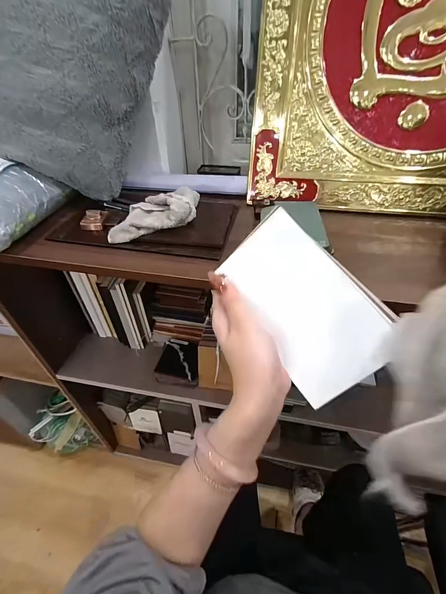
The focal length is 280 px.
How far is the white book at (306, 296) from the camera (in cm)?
24.6
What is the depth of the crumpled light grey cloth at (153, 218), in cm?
48.4
